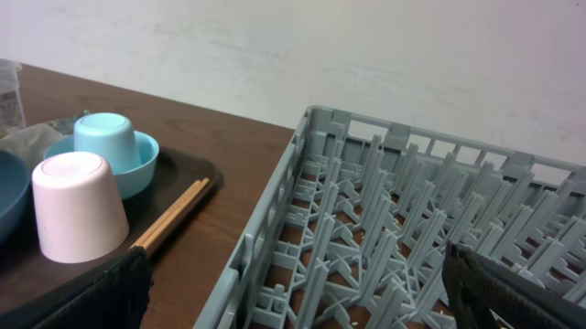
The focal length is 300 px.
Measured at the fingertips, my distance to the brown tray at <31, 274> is 281 millimeters.
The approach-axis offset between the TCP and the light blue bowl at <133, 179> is 226 millimeters.
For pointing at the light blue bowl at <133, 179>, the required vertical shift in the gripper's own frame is down.
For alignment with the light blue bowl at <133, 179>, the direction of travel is left.
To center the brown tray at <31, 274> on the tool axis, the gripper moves 224 millimeters to the left and 122 millimeters down.
